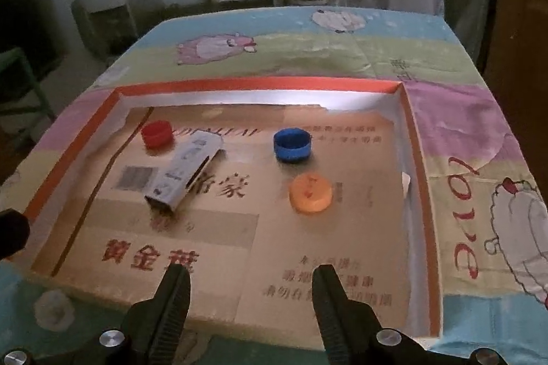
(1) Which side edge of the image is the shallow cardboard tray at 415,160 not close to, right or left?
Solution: left
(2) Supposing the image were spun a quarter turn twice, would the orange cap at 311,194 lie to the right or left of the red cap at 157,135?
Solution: left
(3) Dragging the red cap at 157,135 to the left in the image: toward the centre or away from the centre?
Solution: away from the centre
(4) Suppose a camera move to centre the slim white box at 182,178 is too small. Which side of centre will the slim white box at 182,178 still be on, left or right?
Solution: left
